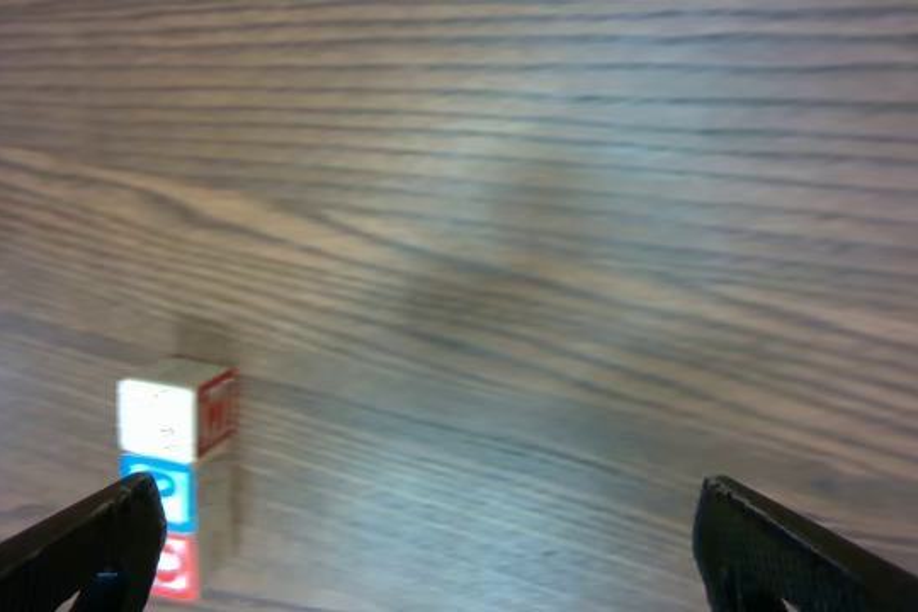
Could you work out how far sideways the hand has to go to line up with the pale whitish block at 179,398?
Left: 9.1 centimeters

remaining TCP advance to the pale whitish block at 179,398?
Approx. 9.7 centimeters

